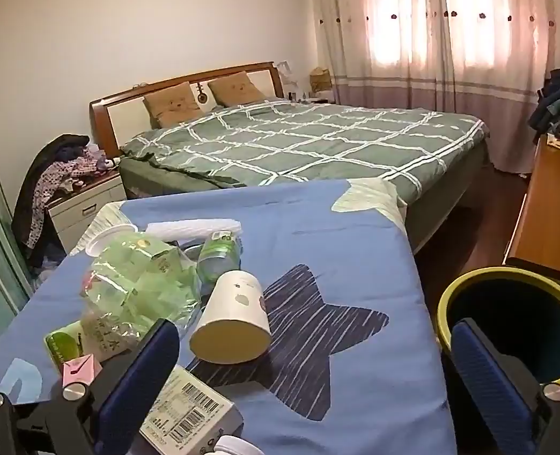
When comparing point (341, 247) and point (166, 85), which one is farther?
point (166, 85)

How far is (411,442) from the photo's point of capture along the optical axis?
0.204m

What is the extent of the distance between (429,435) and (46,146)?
8.342 ft

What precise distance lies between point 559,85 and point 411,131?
1.485m

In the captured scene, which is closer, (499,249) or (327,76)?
(499,249)

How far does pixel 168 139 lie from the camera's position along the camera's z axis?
215.2cm

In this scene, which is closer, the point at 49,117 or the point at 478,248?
the point at 478,248

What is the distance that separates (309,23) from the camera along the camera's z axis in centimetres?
337.4

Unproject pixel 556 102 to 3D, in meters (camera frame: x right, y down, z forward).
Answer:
(1.846, -0.871, 1.527)

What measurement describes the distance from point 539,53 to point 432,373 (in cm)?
301.1

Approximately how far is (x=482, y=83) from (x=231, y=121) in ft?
7.284

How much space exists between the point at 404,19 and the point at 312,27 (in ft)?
3.955

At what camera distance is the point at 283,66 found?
3.230 meters

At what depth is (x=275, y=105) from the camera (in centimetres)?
279.6

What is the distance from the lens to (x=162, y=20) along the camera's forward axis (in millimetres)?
2316

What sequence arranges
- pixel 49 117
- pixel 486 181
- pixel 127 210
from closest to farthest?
pixel 127 210
pixel 49 117
pixel 486 181

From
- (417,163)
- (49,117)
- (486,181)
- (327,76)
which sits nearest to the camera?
(417,163)

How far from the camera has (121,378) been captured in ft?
0.250

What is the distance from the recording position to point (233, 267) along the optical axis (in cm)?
41.1

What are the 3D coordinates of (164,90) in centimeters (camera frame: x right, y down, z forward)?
(-95.9, -110.4, 241.9)

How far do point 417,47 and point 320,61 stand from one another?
125.1 cm

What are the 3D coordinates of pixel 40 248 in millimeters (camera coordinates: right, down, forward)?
(-1658, 134, 1828)

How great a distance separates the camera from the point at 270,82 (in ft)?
10.462
